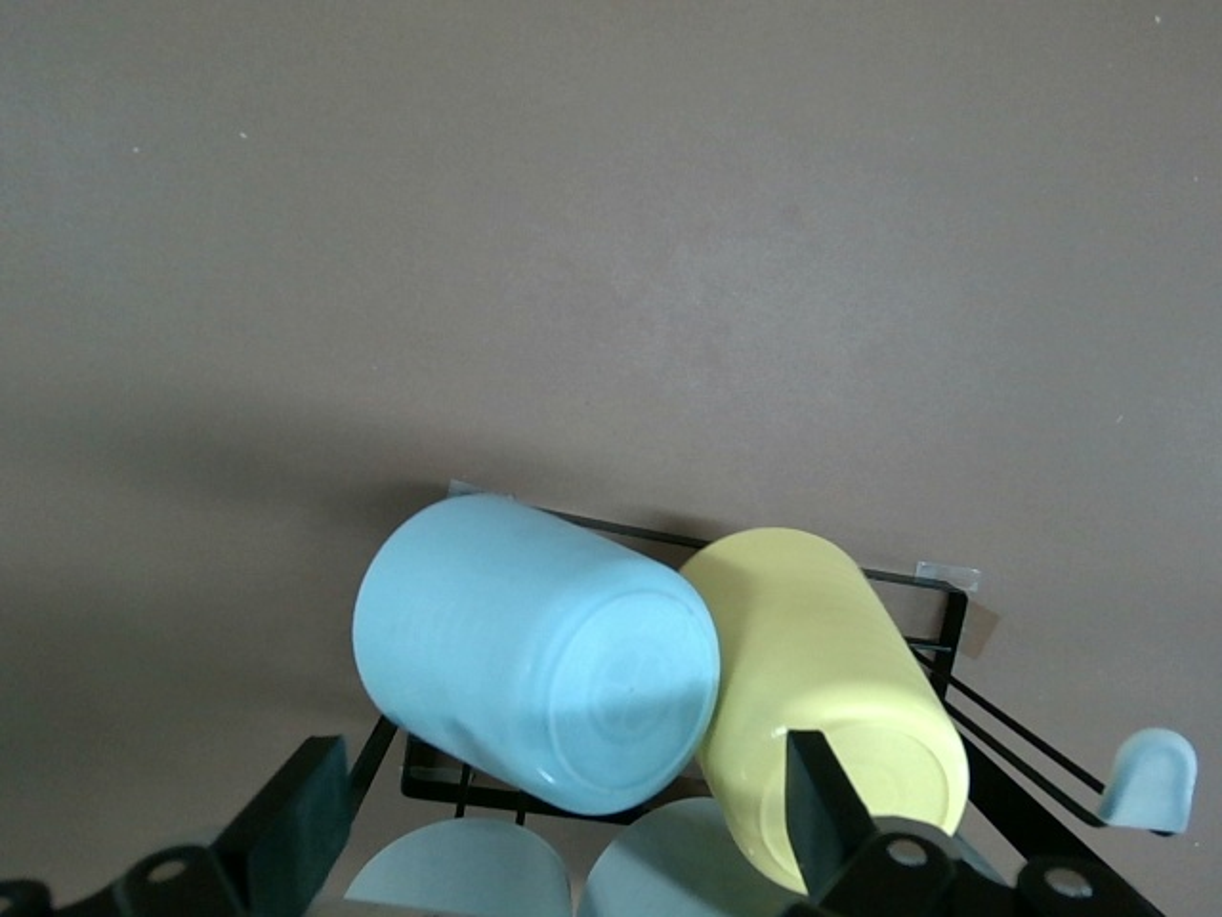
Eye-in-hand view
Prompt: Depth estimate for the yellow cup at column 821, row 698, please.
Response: Roughly 6.6 in.

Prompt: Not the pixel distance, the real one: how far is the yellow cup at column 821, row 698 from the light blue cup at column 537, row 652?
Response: The distance is about 2.6 in.

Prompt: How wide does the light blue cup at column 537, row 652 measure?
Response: Somewhere near 2.5 in.

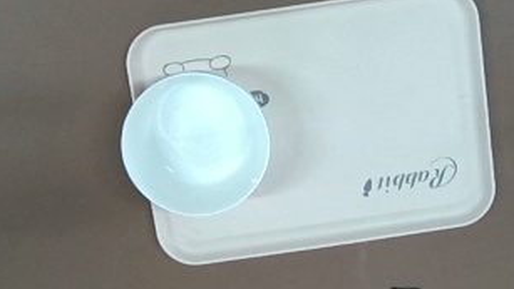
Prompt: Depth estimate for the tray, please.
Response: Roughly 22.5 in.

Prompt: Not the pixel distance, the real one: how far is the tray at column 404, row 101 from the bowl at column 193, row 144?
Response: The distance is about 7.4 in.

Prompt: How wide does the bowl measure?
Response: Somewhere near 4.7 in.

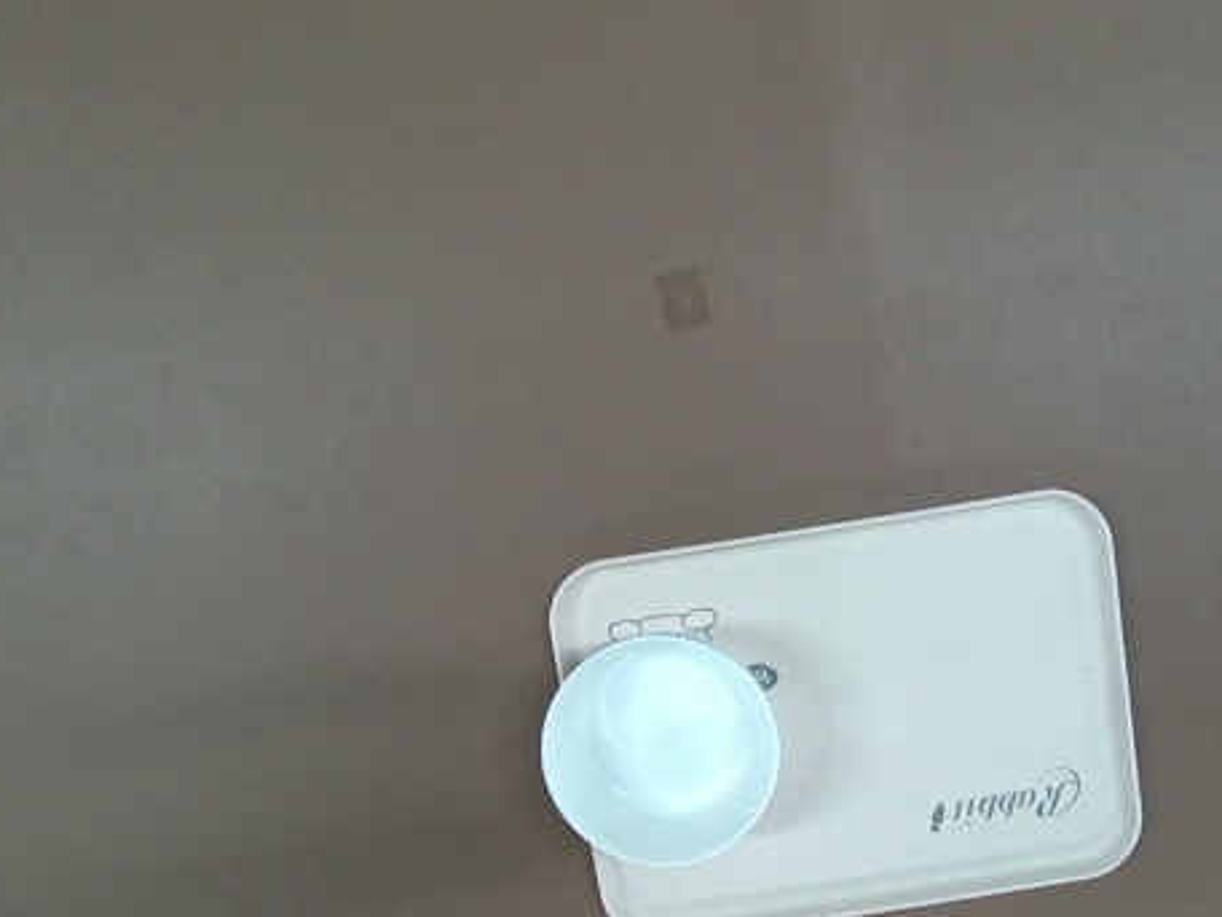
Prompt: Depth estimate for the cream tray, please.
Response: Roughly 22.5 in.

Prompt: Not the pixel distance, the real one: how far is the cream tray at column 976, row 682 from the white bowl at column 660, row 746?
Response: The distance is about 7.0 in.

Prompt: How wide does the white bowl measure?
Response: Somewhere near 4.7 in.

